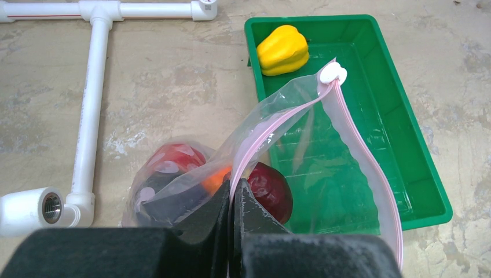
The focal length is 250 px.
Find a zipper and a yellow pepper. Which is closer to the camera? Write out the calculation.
Zipper: at (260, 136), depth ≈ 14.5 cm
Yellow pepper: at (282, 51), depth ≈ 40.6 cm
Depths: 14.5 < 40.6
Closer: zipper
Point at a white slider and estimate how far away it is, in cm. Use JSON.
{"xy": [333, 72], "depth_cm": 15.9}
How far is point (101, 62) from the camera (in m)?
0.409
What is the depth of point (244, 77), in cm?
45.6
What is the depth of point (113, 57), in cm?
43.8
